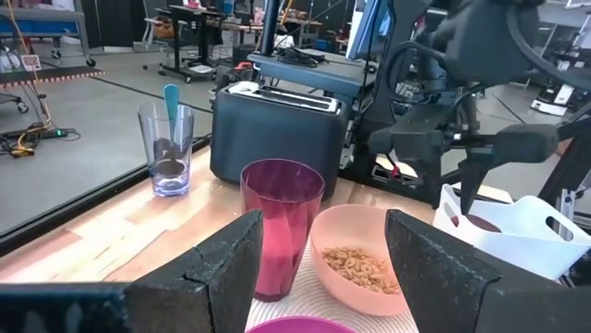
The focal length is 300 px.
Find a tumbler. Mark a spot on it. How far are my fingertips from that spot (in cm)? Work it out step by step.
Where the fingertips would meet: pixel (326, 221), depth ~ 11.0 cm
Tumbler: pixel (282, 185), depth ~ 36.5 cm
Ahead = object depth - fingertip depth = 36.5 - 11.0 = 25.5 cm
Right of the fingertips ~ -3.0 cm
Down from the fingertips ~ 0.1 cm
Straight-line distance = sqrt(ahead**2 + right**2 + down**2) = sqrt(25.5**2 + (-3.0)**2 + 0.1**2) = 25.7 cm
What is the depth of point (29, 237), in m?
0.39
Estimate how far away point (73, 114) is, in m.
2.73
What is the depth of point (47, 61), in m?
3.62
